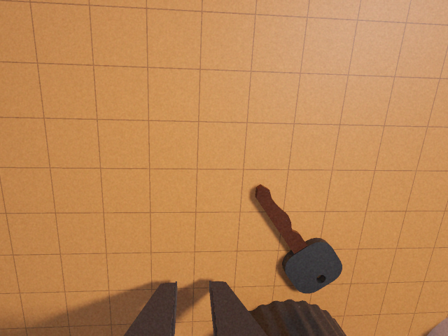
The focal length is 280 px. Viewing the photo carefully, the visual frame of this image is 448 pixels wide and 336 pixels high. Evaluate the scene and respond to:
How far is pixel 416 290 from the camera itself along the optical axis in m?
0.13

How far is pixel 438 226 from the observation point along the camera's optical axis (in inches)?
4.90

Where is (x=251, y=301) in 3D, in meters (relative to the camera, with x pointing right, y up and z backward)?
(0.011, -0.057, -0.120)

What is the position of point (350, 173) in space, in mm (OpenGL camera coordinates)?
(48, -2, -111)

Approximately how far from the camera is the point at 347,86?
0.331 feet

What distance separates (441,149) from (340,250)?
54 mm

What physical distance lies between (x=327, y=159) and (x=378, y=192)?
0.03m

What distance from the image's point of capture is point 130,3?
0.269 feet

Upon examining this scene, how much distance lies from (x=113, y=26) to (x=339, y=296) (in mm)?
138

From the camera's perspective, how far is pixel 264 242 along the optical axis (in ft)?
0.37

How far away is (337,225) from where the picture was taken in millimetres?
116

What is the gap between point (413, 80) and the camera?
10.4cm

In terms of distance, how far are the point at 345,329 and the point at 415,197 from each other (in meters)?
0.07

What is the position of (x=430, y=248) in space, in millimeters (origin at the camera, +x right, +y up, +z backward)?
(87, -34, -127)

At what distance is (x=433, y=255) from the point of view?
0.421 ft

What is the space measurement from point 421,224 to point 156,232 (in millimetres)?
109

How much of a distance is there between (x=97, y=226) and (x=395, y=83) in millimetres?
119

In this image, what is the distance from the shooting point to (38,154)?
8.9 centimetres
